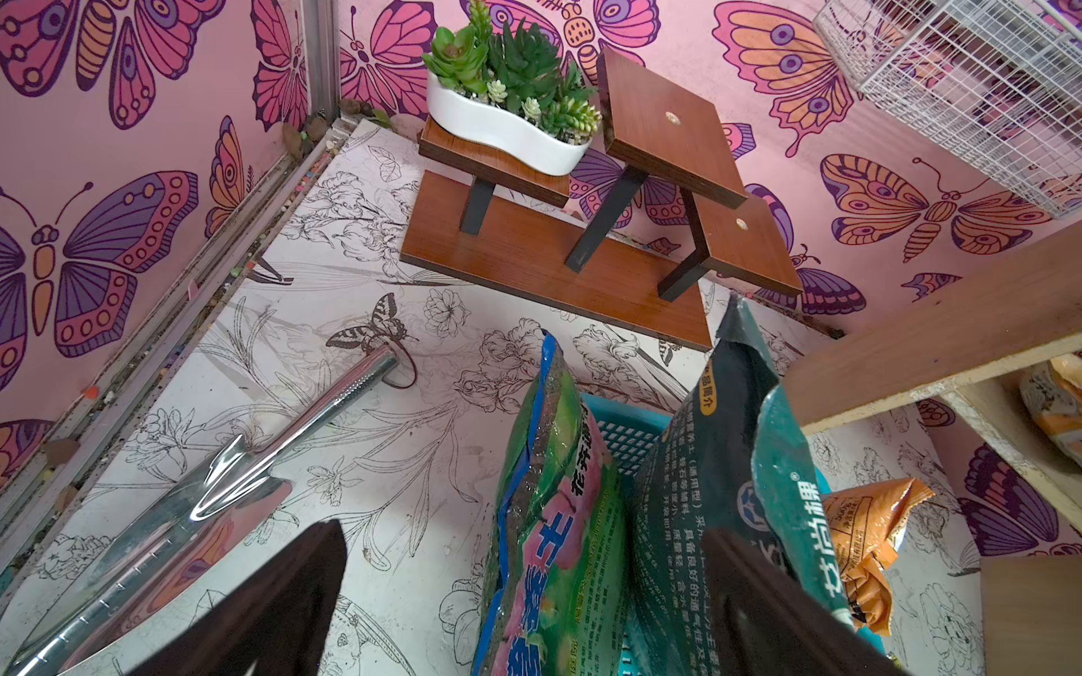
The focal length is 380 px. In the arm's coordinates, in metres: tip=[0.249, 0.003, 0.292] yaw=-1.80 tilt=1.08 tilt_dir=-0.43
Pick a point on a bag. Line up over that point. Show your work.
Bag: at (554, 599)
Going straight down, the gripper lands at: (406, 580)
Error right in the image: about 0.068 m
Error up in the image: about -0.012 m
Image right, in the arm's axes = (cos(yaw), sin(yaw)) = (cos(-1.80), sin(-1.80)) = (-0.227, -0.974)
Image up, in the arm's axes = (-sin(yaw), cos(yaw)) = (0.974, -0.227)
Move = error right * image right + error up * image up = 0.068 * (-0.227, -0.974) + (-0.012) * (0.974, -0.227) = (-0.027, -0.064) m
Target = tip + move = (0.249, 0.003) + (-0.027, -0.064) = (0.222, -0.061) m
Distance to move = sqrt((-0.027)^2 + (-0.064)^2) = 0.069 m
Already lined up (within 0.02 m)? 0.069 >= 0.02, so no
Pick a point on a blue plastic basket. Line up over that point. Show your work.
Blue plastic basket: at (633, 428)
Going straight down, the gripper lands at: (406, 580)
Error right in the image: about 0.172 m
Error up in the image: about 0.108 m
Image right, in the arm's axes = (cos(yaw), sin(yaw)) = (cos(-1.80), sin(-1.80)) = (-0.227, -0.974)
Image up, in the arm's axes = (-sin(yaw), cos(yaw)) = (0.974, -0.227)
Move = error right * image right + error up * image up = 0.172 * (-0.227, -0.974) + 0.108 * (0.974, -0.227) = (0.066, -0.192) m
Target = tip + move = (0.249, 0.003) + (0.066, -0.192) = (0.315, -0.189) m
Distance to move = sqrt(0.066^2 + (-0.192)^2) = 0.203 m
Already lined up (within 0.02 m)? 0.203 >= 0.02, so no
